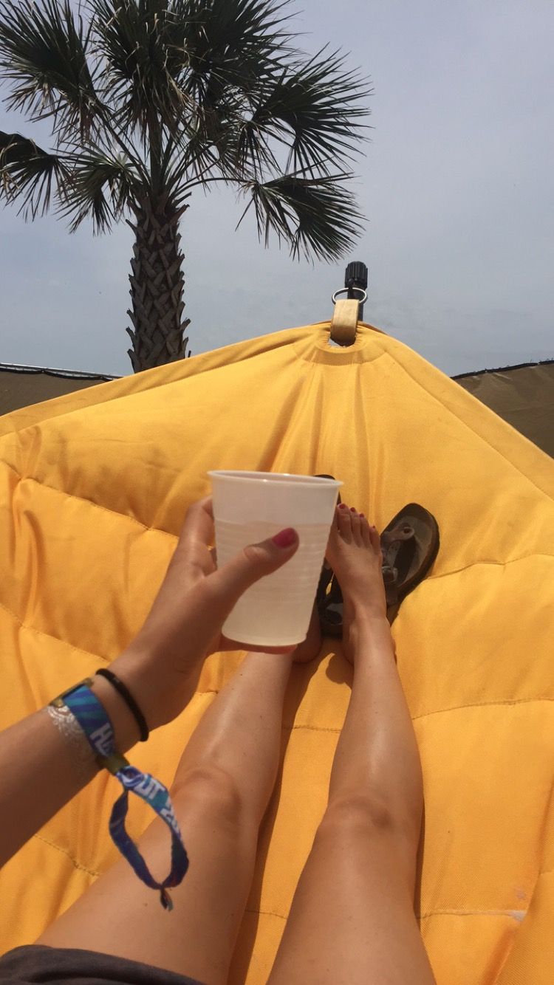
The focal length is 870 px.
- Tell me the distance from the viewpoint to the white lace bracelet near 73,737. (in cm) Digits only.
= 48.0
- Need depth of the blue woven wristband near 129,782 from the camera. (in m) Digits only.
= 0.476
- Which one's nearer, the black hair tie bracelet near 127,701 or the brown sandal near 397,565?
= black hair tie bracelet
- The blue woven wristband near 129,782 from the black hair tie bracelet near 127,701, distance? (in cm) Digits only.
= 4.7
